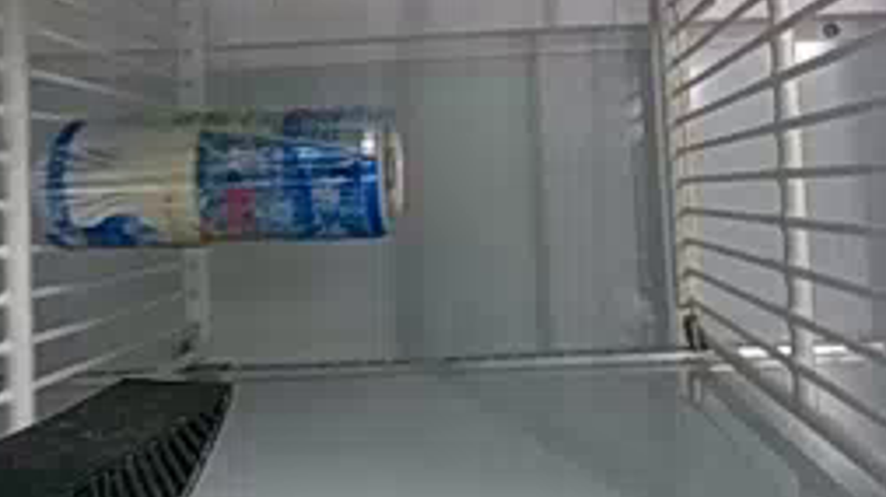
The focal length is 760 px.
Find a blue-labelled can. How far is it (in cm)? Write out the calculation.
Pixel: (190, 180)
Edges: (218, 113), (222, 239)
Size in pixels = sqrt((222 - 218)^2 + (239 - 113)^2) = 126 px
Physical size: about 4.8 cm
Distance = focal length * physical size / size in pixels = 760 * 4.8 / 126 = 29.0 cm
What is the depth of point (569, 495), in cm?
23.9
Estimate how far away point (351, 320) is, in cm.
44.9
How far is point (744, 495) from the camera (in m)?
0.23
